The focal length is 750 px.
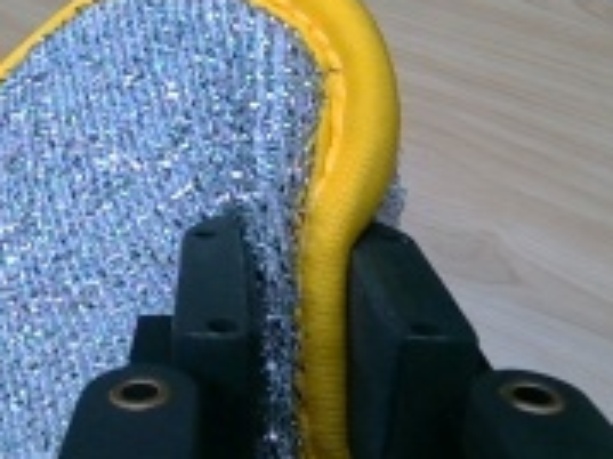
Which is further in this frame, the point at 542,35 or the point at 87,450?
the point at 542,35

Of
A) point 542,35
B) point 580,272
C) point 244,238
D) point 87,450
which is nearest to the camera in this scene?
point 87,450

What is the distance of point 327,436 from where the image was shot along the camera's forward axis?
0.09 m

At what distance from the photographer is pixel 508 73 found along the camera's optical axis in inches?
14.94

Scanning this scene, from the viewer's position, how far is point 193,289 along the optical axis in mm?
82

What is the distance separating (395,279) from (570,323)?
229 millimetres

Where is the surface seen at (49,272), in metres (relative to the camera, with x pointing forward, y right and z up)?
(0.108, -0.039, -0.006)

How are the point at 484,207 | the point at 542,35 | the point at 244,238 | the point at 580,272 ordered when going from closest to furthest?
the point at 244,238 → the point at 580,272 → the point at 484,207 → the point at 542,35

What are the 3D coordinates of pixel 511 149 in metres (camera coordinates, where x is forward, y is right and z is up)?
(0.351, 0.092, 0.036)

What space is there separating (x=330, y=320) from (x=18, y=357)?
0.167 ft

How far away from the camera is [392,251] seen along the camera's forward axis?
9.4 cm

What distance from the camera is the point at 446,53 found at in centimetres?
39.7

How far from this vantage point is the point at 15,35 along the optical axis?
49.6 centimetres

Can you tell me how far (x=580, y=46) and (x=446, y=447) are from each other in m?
0.34

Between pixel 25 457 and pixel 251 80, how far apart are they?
0.07 meters

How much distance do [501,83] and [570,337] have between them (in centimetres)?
14.0

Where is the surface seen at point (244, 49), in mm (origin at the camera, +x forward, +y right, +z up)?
(101, -9, 24)

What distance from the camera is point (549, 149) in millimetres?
347

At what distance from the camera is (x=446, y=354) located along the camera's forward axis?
0.07 meters

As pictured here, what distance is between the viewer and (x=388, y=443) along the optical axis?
0.08m

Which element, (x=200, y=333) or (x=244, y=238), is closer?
(x=200, y=333)

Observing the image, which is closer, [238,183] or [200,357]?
[200,357]

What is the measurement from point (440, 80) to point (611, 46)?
81 mm
